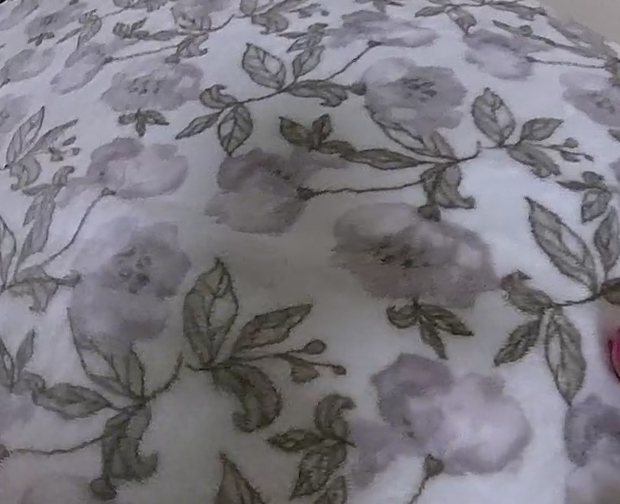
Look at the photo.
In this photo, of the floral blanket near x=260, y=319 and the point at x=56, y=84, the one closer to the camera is the floral blanket near x=260, y=319.
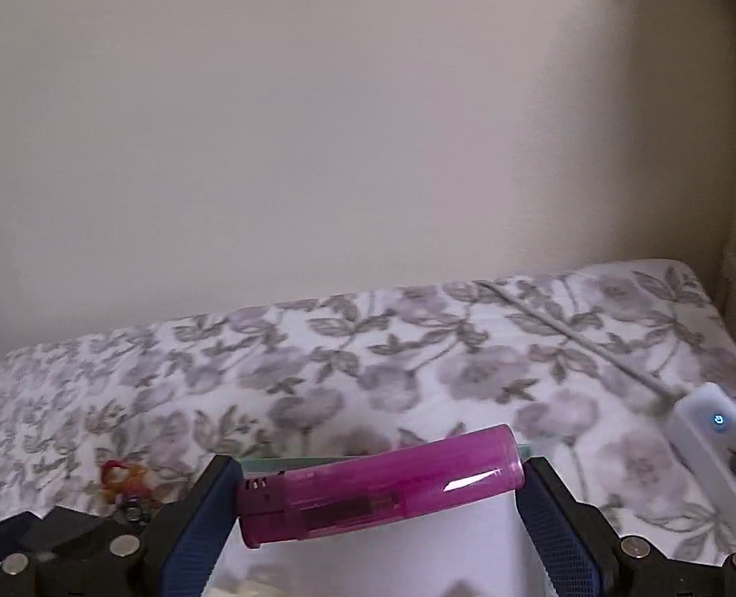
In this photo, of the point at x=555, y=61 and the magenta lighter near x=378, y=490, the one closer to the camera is the magenta lighter near x=378, y=490.
